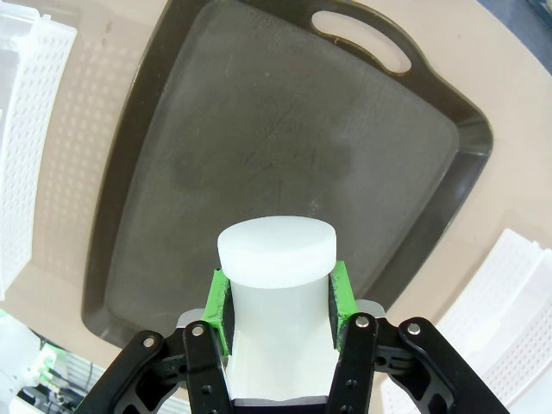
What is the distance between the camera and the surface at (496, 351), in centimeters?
Its depth is about 36.7 cm.
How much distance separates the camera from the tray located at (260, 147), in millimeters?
Somewhere near 250 mm.
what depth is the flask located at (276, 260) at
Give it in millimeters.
The depth is 118 mm.
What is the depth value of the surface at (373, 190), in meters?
Depth: 0.264 m.
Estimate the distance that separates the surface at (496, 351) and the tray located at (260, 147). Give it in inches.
Roughly 18.1 in.
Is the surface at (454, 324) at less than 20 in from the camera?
yep
